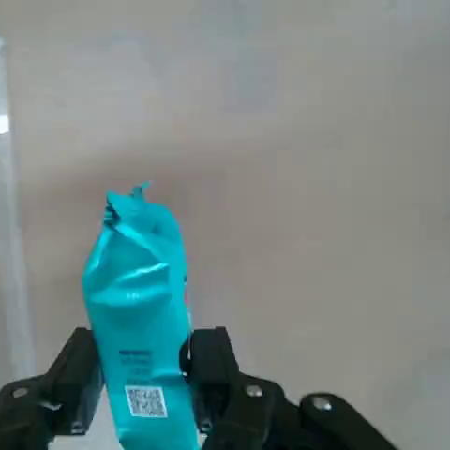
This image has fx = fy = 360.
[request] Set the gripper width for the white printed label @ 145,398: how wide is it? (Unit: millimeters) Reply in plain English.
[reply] The white printed label @ 145,398 is roughly 13 mm across.
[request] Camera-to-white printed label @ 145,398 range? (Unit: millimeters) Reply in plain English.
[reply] The camera sees the white printed label @ 145,398 at a depth of 126 mm.
